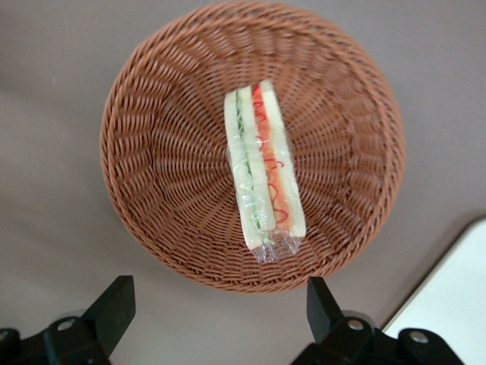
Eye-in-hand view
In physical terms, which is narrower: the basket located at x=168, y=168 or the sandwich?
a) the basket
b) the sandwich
b
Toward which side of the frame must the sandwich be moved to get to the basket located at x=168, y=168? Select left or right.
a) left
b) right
a
